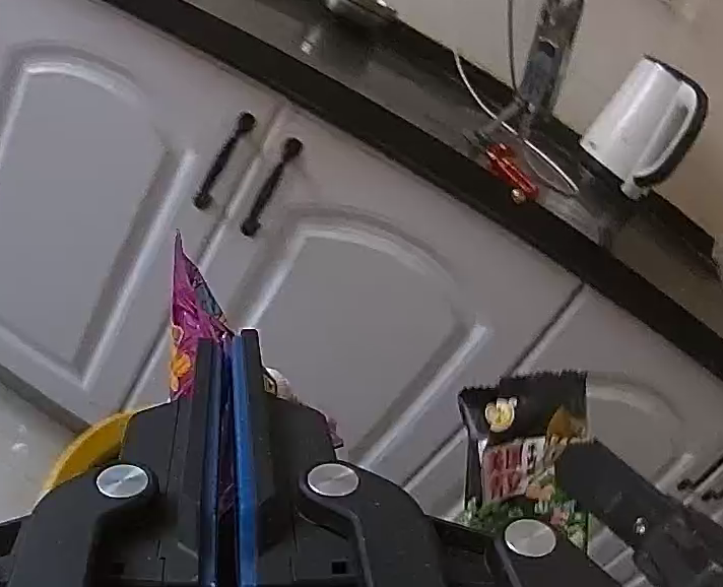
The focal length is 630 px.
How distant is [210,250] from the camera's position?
2.366ft

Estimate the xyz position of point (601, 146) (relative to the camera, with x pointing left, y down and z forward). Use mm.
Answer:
(-421, -233, 1000)

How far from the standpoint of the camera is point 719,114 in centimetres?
109.8

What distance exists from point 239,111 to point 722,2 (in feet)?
3.329

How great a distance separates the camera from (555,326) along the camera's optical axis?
717mm

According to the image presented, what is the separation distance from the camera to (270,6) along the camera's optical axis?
2.591 feet

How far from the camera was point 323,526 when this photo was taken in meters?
0.085

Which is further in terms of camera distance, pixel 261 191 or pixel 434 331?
pixel 434 331

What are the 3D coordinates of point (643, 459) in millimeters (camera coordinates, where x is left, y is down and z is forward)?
(-405, 238, 800)

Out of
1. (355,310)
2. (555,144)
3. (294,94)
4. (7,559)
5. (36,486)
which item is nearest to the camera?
(7,559)

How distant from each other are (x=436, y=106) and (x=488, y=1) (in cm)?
45.2

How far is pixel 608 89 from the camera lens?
1104 millimetres

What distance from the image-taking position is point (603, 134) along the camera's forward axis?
39.43 inches

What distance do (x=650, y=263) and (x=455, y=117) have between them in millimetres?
313

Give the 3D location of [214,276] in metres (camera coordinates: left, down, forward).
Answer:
(0.175, -0.020, 0.737)

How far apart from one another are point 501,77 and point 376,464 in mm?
727

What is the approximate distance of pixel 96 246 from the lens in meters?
0.739

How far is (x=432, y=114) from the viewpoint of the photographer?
0.696 metres

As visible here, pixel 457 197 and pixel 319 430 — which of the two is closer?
pixel 319 430

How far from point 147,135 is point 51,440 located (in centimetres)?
57.3

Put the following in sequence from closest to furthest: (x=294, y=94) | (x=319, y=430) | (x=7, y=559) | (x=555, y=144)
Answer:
1. (x=7, y=559)
2. (x=319, y=430)
3. (x=294, y=94)
4. (x=555, y=144)

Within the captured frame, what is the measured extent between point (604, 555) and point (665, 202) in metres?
0.685
